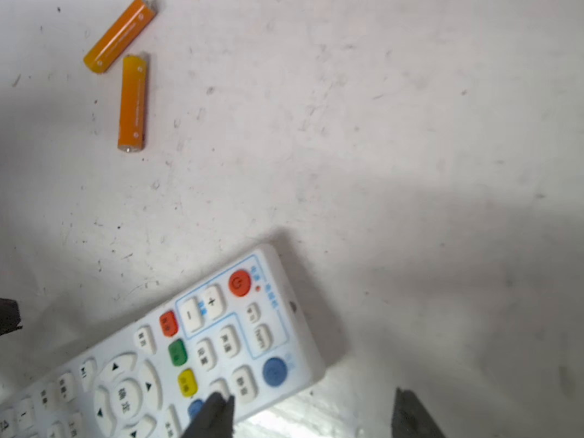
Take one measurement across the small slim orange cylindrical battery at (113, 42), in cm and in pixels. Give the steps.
Physical size ≈ 4.3 cm
Opposite edges: (90, 69), (148, 4)
Apparent size = √((148 - 90)² + (69 - 4)²) = 87 px
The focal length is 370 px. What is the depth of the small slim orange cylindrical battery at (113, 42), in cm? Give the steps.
Depth = focal length · physical size / apparent size = 370 · 4.3 / 87 = 18.3 cm
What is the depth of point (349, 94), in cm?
14.7
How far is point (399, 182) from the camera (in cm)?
13.6
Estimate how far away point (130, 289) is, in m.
0.170
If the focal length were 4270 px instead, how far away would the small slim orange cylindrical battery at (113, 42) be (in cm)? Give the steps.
Depth = focal length · physical size / apparent size = 4270 · 4.3 / 87 = 211.0 cm
